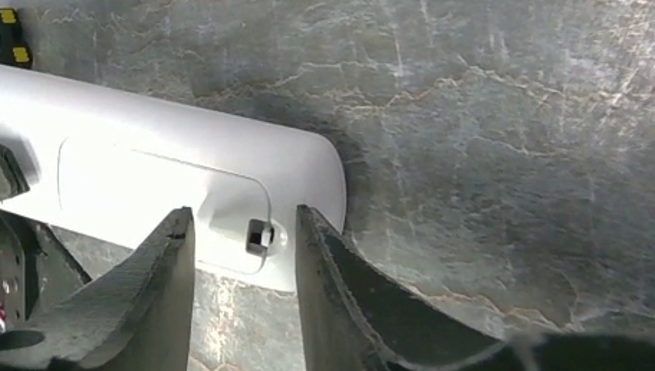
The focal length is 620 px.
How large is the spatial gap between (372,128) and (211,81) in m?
0.069

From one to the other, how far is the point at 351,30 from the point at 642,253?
0.080 metres

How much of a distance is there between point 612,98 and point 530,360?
94 millimetres

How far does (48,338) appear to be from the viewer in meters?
0.071

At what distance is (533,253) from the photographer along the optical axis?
13.3cm

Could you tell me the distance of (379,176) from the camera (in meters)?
0.157

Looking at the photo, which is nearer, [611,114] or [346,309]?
[346,309]

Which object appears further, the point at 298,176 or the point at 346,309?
the point at 298,176

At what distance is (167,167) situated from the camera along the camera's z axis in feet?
0.509

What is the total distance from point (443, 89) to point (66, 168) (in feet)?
0.326

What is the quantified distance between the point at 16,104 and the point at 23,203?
29mm

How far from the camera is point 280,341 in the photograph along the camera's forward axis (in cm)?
19.8

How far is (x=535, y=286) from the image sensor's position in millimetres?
134

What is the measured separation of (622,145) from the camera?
0.117 metres

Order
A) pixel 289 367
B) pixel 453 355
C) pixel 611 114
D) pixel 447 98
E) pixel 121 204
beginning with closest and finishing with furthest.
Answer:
pixel 453 355 < pixel 611 114 < pixel 447 98 < pixel 121 204 < pixel 289 367

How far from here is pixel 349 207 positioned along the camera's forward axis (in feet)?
0.547

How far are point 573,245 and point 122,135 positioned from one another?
0.107 m

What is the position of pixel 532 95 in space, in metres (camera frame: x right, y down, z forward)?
(0.040, -0.018, 0.127)

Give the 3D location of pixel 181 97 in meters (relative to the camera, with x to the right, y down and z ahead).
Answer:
(-0.052, -0.031, 0.213)

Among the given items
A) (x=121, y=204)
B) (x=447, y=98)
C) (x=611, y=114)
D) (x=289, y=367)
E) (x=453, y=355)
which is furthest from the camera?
(x=289, y=367)

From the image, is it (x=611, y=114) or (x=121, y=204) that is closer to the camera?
(x=611, y=114)

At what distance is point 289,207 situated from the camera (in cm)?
15.3

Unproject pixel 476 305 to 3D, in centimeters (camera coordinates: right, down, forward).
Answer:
(3.3, 2.7, 14.5)
